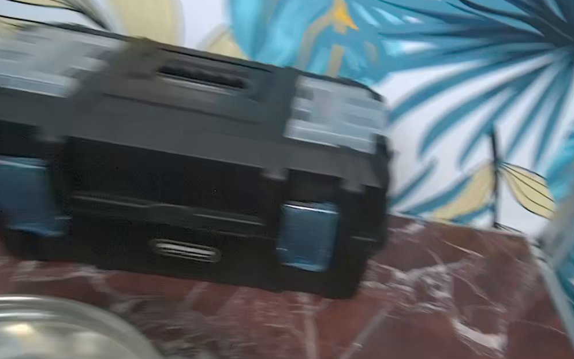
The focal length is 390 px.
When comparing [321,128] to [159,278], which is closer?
[321,128]

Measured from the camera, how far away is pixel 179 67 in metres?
0.462

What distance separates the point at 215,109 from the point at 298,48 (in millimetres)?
170

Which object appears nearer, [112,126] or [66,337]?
[66,337]

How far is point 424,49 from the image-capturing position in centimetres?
48.9

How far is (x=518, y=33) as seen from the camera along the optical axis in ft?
1.502

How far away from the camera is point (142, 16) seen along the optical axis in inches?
20.91

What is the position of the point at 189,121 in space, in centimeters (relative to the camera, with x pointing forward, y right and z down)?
(38.2, -8.4, -4.6)

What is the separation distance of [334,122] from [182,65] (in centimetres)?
18.1

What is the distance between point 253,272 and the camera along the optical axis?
1.422 ft

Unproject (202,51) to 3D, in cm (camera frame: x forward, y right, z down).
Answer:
(54.1, -9.8, -14.6)

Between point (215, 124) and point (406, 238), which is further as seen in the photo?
point (406, 238)

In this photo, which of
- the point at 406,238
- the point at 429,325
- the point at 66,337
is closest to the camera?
the point at 66,337

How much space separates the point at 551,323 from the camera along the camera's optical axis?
43.9 cm

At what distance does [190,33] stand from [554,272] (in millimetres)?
626

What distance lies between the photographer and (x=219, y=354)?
39.5 centimetres

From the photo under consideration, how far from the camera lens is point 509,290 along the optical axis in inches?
18.81

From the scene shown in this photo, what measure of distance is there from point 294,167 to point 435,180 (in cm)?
31.3

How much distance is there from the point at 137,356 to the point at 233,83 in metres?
0.279

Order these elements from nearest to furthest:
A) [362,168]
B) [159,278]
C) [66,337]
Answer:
1. [66,337]
2. [362,168]
3. [159,278]

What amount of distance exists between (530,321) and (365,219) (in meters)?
0.284

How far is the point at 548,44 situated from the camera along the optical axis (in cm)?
45.6

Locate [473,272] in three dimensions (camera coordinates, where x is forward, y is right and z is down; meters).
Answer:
(0.500, 0.261, 0.121)
